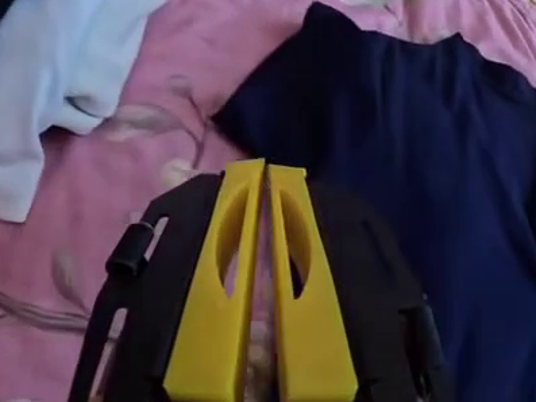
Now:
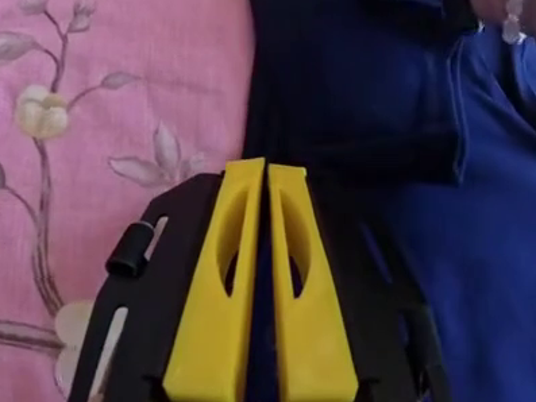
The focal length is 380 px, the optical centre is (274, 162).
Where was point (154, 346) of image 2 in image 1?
on the gripper
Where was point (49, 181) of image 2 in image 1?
hidden
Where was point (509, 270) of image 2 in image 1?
[493, 368]
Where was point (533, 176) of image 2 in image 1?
[530, 299]
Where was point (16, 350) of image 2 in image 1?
hidden
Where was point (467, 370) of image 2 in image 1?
out of view
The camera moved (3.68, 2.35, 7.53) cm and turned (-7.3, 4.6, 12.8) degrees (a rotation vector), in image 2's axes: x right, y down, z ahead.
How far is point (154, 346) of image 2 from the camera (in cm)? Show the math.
Same point in image 1: it moves with the camera, so can't triangulate
Estimated depth ≈ 6.6 cm
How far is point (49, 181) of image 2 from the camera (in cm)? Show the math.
Same point in image 1: hidden, so can't triangulate
Estimated depth ≈ 15.6 cm
